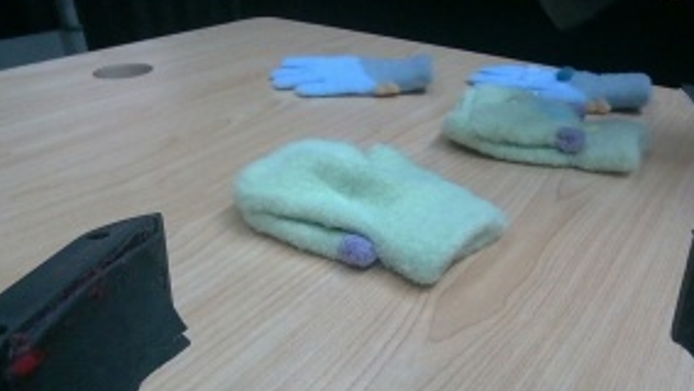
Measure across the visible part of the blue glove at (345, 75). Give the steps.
Actual size ~ 13.1 cm
Edge pixels: (272, 77), (431, 74)
Size in pixels = sqrt((431 - 272)**2 + (77 - 74)**2) = 159 px
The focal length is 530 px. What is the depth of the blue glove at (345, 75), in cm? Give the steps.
Distance = focal length * actual size / size in pixels = 530 * 13.1 / 159 = 43.7 cm
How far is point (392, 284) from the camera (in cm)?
21.5
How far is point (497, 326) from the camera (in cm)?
19.5
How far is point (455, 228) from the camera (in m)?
0.217
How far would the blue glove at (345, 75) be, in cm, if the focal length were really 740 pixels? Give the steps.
Distance = focal length * actual size / size in pixels = 740 * 13.1 / 159 = 61.0 cm
